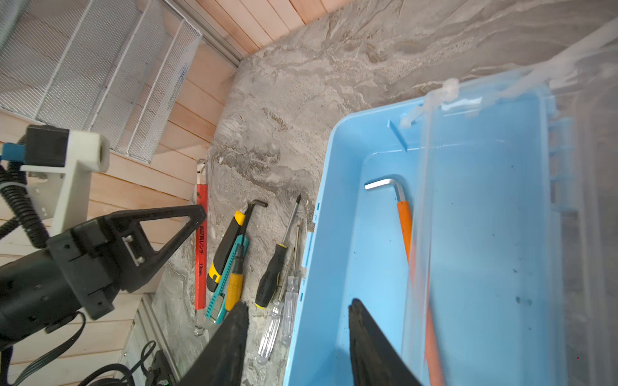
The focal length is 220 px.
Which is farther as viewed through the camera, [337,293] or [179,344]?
[179,344]

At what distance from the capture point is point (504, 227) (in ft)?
0.57

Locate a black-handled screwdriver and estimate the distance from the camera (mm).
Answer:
[272, 273], 301 mm

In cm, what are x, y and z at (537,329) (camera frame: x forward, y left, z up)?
(14.8, -16.7, -8.9)

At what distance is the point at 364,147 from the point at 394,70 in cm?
12.3

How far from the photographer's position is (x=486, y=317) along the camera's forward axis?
0.17 m

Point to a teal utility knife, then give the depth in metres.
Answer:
(217, 301), 0.384 metres

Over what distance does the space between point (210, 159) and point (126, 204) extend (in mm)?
243

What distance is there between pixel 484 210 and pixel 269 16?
0.58 meters

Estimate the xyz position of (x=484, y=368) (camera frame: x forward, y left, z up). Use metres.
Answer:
(0.158, -0.140, -0.122)

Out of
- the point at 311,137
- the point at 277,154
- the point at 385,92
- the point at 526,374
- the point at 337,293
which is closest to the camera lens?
the point at 526,374

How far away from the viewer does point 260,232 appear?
37.1 cm

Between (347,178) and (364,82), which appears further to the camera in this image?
(364,82)

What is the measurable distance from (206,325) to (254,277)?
0.465 ft

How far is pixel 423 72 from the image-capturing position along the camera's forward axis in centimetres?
26.0

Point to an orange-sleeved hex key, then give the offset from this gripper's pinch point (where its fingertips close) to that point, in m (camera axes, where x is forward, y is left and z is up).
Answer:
(405, 227), offset (0.117, -0.110, 0.016)

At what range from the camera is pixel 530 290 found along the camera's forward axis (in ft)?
0.51

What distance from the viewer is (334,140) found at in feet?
0.75

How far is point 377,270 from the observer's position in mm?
225

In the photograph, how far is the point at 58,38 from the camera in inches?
17.53
